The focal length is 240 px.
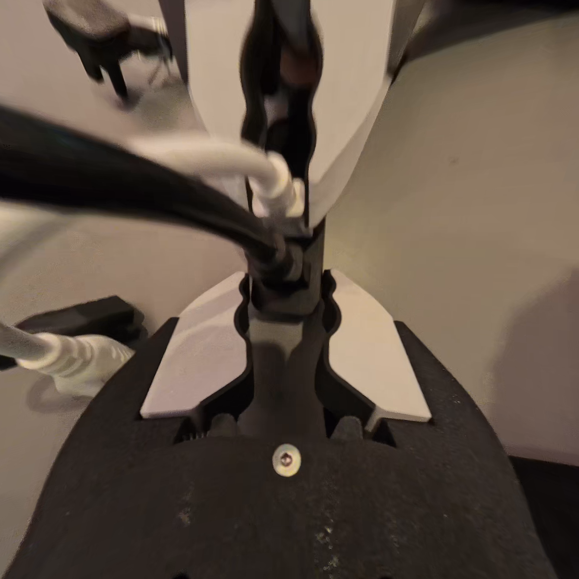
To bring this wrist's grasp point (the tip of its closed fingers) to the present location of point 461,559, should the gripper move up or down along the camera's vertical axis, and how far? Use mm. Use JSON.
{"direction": "down", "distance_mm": 51}

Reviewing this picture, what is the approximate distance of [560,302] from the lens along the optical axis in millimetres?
156

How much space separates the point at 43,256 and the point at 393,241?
0.24m

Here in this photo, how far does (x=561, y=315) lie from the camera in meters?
0.15

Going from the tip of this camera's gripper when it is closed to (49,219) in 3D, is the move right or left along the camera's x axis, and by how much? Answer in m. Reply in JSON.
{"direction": "left", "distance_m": 0.039}

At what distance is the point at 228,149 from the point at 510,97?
231mm

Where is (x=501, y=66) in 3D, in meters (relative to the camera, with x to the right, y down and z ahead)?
(0.153, -0.161, 0.175)

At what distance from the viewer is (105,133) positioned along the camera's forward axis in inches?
6.89

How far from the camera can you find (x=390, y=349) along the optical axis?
3.17 inches

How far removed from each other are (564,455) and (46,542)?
0.781 ft

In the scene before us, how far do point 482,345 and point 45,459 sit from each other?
0.28m

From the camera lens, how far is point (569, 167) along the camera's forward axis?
6.52 inches

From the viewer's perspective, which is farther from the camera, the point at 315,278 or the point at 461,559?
the point at 315,278

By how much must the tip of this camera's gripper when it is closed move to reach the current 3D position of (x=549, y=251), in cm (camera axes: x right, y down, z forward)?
(17.1, -1.7, 1.6)

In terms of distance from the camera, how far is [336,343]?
0.08 meters

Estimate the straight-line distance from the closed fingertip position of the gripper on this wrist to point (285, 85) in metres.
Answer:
0.13

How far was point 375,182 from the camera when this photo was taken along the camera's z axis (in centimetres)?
16.8

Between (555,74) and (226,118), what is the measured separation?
245mm

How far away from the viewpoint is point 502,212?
0.536 ft

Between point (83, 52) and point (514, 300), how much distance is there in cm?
30.5

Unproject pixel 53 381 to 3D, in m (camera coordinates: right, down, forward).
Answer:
(-0.152, 0.059, 0.157)

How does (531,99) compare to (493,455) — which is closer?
(493,455)

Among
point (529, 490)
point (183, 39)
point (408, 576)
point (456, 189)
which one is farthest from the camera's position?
point (456, 189)

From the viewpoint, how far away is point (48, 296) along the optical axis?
163 mm

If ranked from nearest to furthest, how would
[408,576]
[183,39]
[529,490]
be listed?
[408,576] → [183,39] → [529,490]

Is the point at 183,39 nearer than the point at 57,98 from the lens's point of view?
Yes

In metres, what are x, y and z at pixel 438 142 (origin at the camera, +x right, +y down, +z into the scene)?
(0.104, -0.103, 0.170)
